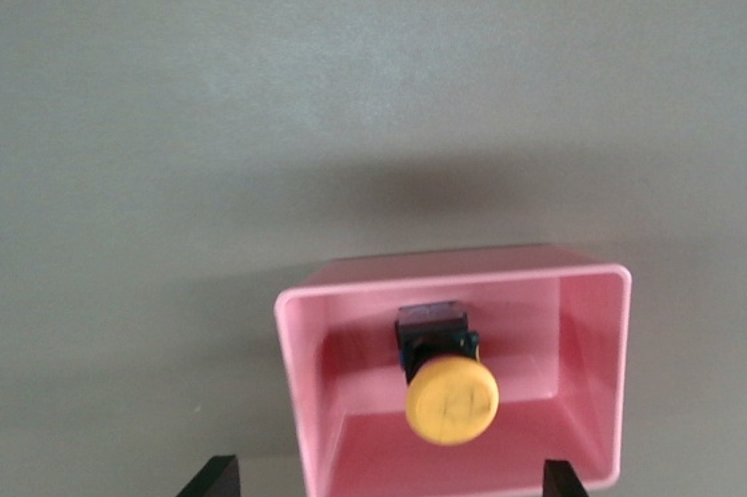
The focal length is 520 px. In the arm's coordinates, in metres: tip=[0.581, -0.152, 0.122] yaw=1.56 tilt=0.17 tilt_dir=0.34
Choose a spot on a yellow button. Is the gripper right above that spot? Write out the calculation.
Yellow button: at (451, 397)
Spot straight below the gripper: (395, 357)
Error right in the image ≈ 0.022 m
Error up in the image ≈ 0.002 m
Image right, in the arm's axes = (cos(yaw), sin(yaw)) = (cos(1.56), sin(1.56)) = (0.011, 1.000)
Image up, in the arm's axes = (-sin(yaw), cos(yaw)) = (-1.000, 0.011)
Move = error right · image right + error up · image up = 0.022 · (0.011, 1.000) + 0.002 · (-1.000, 0.011) = (-0.002, 0.022) m
New position = tip + move = (0.581, -0.152) + (-0.002, 0.022) = (0.579, -0.130) m
Length of the move = √((-0.002)² + 0.022²) = 0.022 m
Lined up (within 0.02 m)? 0.022 ≥ 0.02, so no
